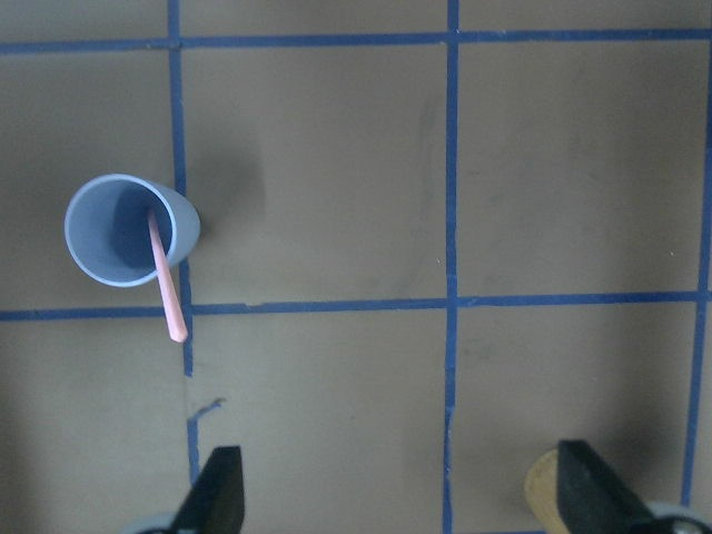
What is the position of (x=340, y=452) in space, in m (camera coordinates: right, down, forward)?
(-0.017, 0.182, 0.508)

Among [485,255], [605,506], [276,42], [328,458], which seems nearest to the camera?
[605,506]

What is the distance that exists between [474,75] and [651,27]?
0.159 metres

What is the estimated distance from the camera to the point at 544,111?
17.91 inches

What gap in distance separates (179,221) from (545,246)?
0.319 m

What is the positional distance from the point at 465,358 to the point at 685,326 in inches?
8.43

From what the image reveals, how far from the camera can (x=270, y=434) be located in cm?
50.2

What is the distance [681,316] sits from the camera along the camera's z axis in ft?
1.617

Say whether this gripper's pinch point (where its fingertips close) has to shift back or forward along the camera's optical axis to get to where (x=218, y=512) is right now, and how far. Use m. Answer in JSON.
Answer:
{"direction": "back", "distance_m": 0.039}

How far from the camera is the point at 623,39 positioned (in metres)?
0.446

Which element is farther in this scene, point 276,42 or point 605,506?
point 276,42

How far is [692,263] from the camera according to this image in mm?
484

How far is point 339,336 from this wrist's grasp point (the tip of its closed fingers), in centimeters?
32.8

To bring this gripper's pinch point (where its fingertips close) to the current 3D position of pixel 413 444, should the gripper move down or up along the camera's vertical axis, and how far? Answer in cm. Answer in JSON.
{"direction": "down", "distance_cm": 11.7}

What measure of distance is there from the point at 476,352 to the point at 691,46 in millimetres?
330

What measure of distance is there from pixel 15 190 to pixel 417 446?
0.439 meters

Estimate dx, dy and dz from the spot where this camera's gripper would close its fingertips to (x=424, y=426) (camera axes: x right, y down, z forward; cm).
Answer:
(5.3, 9.8, 34.5)

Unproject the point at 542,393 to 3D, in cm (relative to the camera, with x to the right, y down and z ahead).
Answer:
(17.8, 12.2, 50.2)

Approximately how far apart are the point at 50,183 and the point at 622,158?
509mm

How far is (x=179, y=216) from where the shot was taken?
39.4 cm

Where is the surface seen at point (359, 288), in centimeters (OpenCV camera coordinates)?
(0.1, 2.0, 47.9)

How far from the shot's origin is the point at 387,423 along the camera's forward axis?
19.82 inches

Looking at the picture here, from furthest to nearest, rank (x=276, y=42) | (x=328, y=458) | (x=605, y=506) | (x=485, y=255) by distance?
(x=328, y=458) > (x=485, y=255) > (x=276, y=42) > (x=605, y=506)

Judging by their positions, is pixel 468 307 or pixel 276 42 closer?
pixel 276 42

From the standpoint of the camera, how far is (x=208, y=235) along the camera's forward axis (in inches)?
18.35

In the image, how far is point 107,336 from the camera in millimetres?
481

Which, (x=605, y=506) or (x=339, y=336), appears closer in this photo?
(x=605, y=506)
